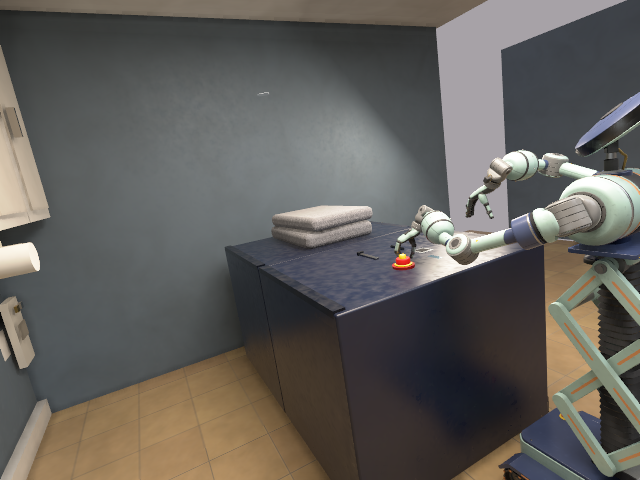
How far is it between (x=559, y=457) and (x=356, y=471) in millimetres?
784

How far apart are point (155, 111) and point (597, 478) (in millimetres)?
3120

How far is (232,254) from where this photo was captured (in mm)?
2538

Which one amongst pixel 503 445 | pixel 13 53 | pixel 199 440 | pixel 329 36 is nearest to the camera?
pixel 503 445

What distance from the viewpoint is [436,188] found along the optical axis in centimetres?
392.5

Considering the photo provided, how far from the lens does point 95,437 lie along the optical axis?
2.225 metres

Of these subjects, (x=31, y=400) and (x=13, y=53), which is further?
(x=31, y=400)

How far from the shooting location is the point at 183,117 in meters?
2.719

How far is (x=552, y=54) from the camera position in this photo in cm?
446.7

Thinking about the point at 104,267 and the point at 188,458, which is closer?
the point at 188,458

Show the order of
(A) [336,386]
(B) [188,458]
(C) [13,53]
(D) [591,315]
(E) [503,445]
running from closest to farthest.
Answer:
(A) [336,386], (E) [503,445], (B) [188,458], (C) [13,53], (D) [591,315]

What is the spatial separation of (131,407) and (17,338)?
831 mm

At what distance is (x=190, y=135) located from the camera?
2755 millimetres

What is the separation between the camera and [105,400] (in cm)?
261.7

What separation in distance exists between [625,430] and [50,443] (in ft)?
9.658

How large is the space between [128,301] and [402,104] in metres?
3.022

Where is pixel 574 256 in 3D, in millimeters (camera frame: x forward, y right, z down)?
(4119, 2897, 188)

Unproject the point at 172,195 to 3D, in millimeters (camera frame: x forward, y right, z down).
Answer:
(2745, -1119, -338)

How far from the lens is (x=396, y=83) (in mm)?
3541

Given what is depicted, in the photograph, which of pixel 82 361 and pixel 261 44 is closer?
pixel 82 361

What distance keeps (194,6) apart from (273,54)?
677mm

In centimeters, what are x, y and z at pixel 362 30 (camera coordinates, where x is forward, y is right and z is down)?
(331.0, 38.9, -191.7)

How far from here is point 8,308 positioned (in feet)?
7.314
